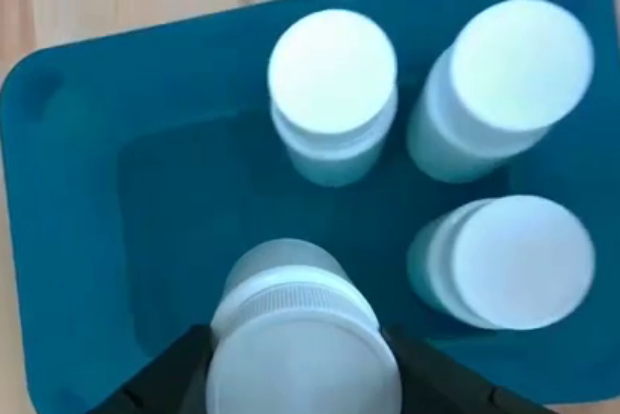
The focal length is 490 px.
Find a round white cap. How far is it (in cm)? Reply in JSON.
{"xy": [333, 54], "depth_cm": 14.7}
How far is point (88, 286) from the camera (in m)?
0.196
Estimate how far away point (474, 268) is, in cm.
13.4
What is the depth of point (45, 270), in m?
0.173
